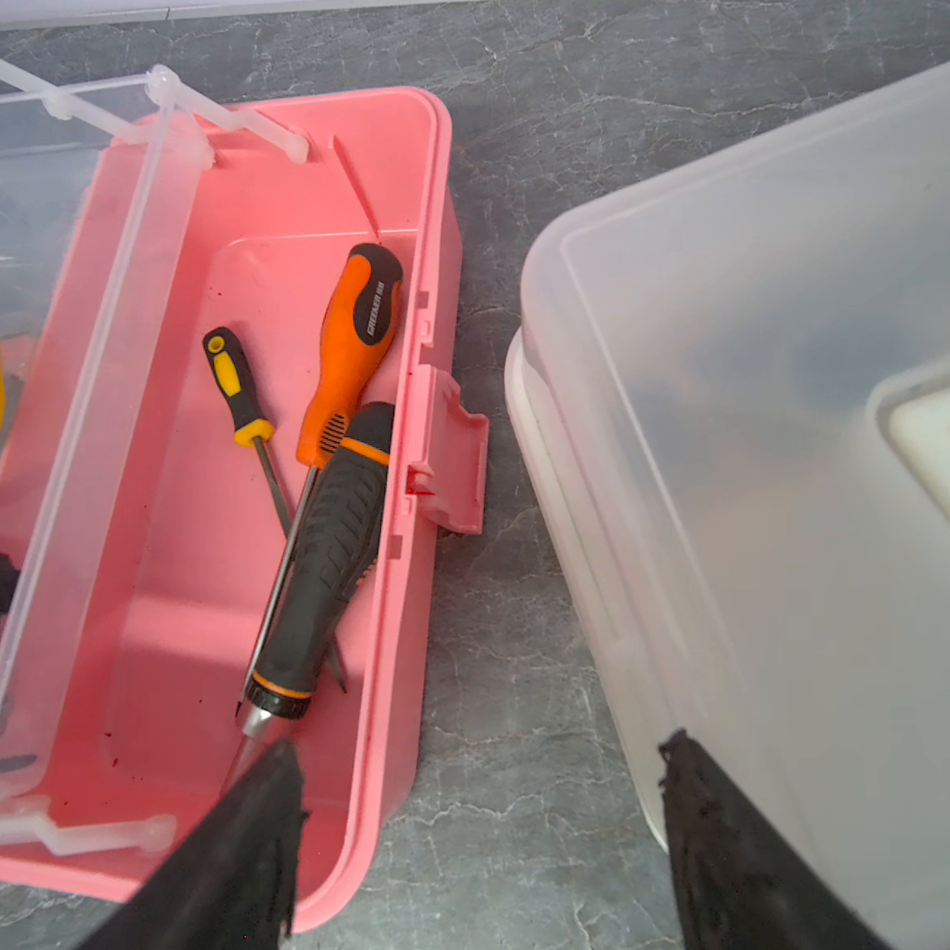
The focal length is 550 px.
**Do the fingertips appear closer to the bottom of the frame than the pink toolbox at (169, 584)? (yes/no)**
yes

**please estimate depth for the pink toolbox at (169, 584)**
25.0 centimetres

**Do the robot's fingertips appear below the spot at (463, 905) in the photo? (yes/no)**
no

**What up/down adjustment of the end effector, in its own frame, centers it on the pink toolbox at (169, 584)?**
down 6.8 centimetres

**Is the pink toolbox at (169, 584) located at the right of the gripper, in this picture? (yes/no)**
no

